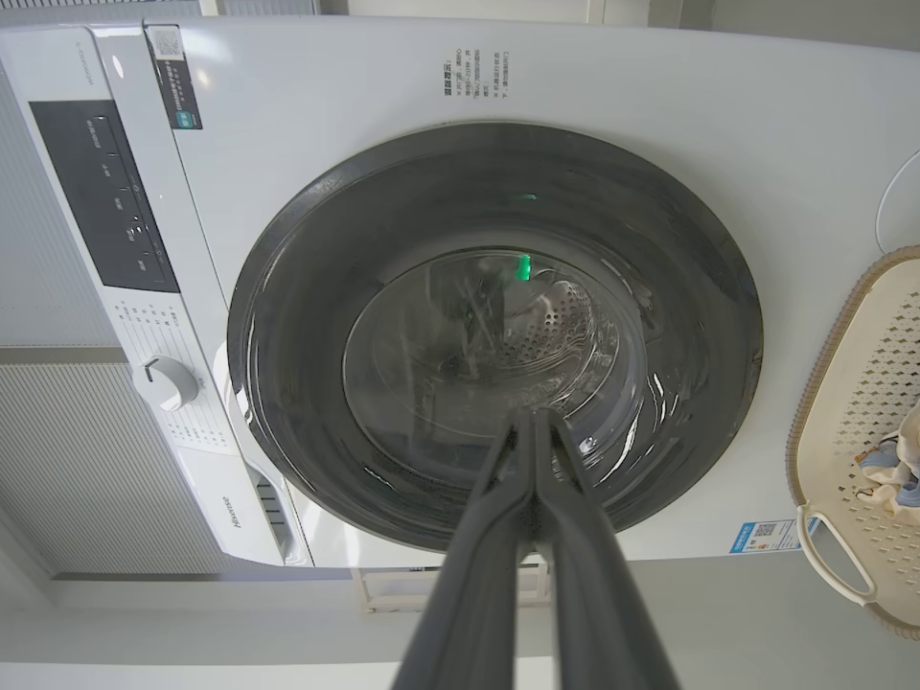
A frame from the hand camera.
[request] From end to end, how long is the dark control panel at (x=103, y=193)? Answer in millimetres. Just the number.
[reply] 148
[request] From the camera, how far is the dark control panel at (x=103, y=193)? Answer in millimetres. Just the number.
[reply] 364
